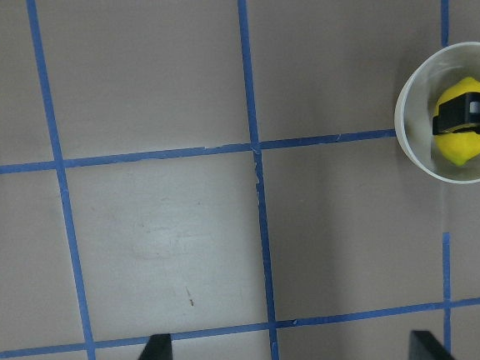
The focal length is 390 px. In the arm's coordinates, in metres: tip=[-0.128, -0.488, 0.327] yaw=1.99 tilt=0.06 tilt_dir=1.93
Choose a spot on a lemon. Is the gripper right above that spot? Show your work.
Lemon: pixel (460, 146)
Spot straight below the gripper: (252, 216)
Gap right in the image ≈ 0.238 m
Gap up in the image ≈ 0.082 m
Image right, in the arm's axes = (cos(yaw), sin(yaw)) = (cos(1.99), sin(1.99)) = (-0.407, 0.913)
Image up, in the arm's axes = (-sin(yaw), cos(yaw)) = (-0.913, -0.407)
Move = gap right × image right + gap up × image up = 0.238 × (-0.407, 0.913) + 0.082 × (-0.913, -0.407) = (-0.172, 0.184) m
New position = tip + move = (-0.128, -0.488) + (-0.172, 0.184) = (-0.300, -0.304) m
Distance to move = √((-0.172)² + 0.184²) = 0.252 m
Lined up (within 0.02 m)? 0.252 ≥ 0.02, so no
